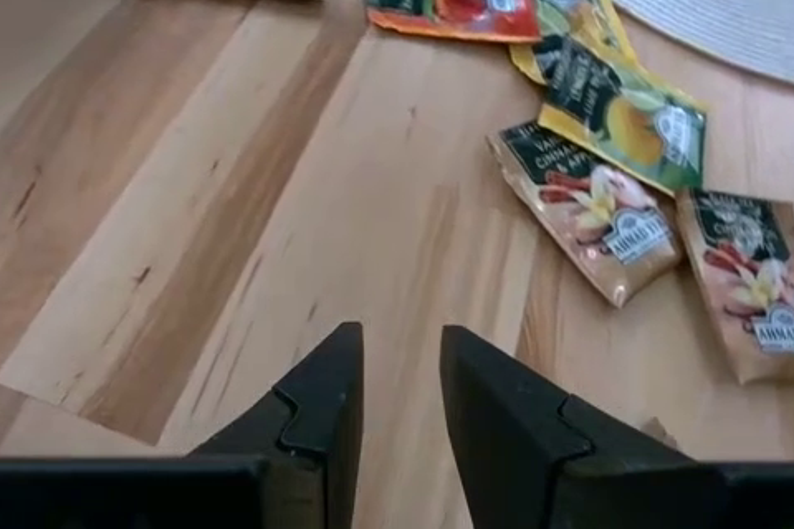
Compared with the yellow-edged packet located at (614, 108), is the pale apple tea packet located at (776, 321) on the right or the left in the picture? right
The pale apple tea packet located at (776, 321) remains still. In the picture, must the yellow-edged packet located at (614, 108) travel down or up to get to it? down
